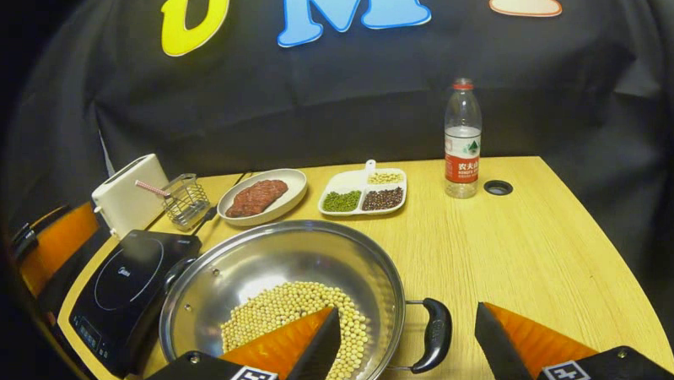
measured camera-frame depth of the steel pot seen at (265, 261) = 0.34 meters
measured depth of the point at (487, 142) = 0.53 meters
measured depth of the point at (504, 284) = 0.25 meters
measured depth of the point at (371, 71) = 0.54 meters
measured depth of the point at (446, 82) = 0.50 meters
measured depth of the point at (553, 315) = 0.18 meters
